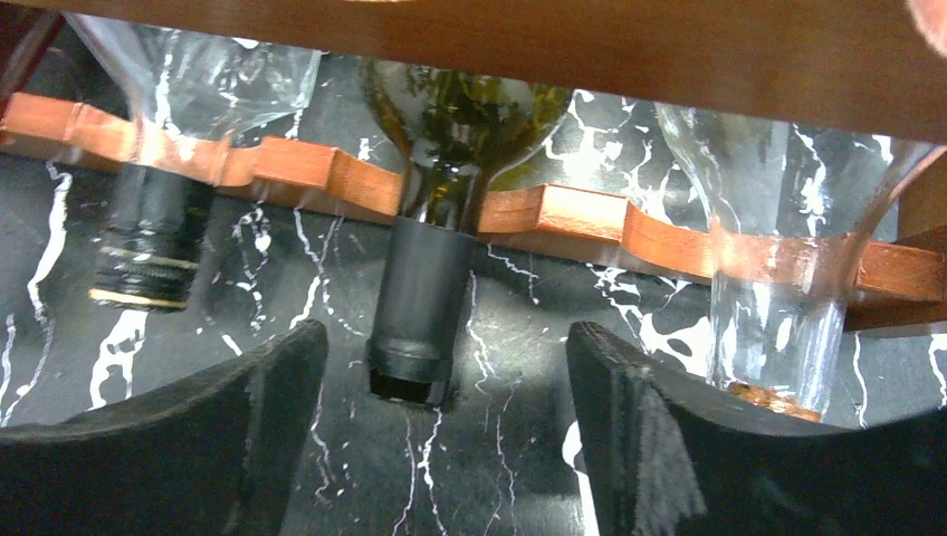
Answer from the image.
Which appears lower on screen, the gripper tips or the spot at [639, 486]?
the spot at [639, 486]

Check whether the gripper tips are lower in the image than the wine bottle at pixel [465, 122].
yep

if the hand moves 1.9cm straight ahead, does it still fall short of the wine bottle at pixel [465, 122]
yep

